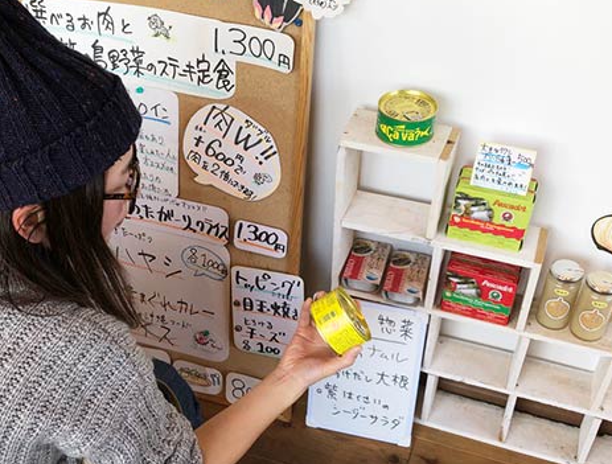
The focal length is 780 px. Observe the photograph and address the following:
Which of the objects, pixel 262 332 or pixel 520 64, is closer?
pixel 520 64

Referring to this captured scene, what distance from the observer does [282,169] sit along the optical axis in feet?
5.18

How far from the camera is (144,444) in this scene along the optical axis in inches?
41.1

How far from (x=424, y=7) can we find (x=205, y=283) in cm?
77

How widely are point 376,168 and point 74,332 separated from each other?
824mm

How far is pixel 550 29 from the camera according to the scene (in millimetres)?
1357

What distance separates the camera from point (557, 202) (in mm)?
1548

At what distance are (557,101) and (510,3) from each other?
20 centimetres

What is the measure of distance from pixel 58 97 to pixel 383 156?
0.81 m

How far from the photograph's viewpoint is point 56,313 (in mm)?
978

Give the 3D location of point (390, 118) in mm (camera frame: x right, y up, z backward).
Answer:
(147, 198, -1392)

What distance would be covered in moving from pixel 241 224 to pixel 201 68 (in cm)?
34

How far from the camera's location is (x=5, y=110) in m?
0.89

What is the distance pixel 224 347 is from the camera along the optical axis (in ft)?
6.10

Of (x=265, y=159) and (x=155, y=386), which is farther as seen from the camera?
(x=265, y=159)

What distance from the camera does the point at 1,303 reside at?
0.96 metres

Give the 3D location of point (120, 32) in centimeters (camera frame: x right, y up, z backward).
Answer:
(-36, 39, -153)

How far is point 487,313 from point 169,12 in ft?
2.80

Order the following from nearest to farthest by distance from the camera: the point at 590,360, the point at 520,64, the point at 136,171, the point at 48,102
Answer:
the point at 48,102 < the point at 136,171 < the point at 520,64 < the point at 590,360

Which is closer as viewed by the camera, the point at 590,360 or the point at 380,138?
the point at 380,138

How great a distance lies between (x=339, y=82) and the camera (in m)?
1.53

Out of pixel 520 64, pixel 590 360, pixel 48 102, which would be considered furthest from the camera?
pixel 590 360

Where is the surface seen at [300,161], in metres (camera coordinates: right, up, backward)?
(-0.01, 0.14, -1.56)
